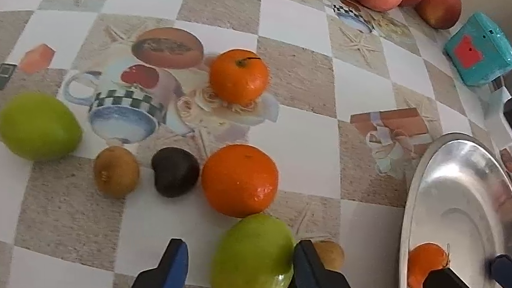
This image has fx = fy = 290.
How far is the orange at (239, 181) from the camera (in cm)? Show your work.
True size ≈ 3.9 cm
Opposite edges: (200, 181), (277, 181)
Apparent size = 277 - 200 = 77 px
Depth = focal length × true size / apparent size = 290 × 3.9 / 77 = 14.7 cm
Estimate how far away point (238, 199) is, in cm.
13.6
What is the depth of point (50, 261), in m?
0.128
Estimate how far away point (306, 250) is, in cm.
10.8
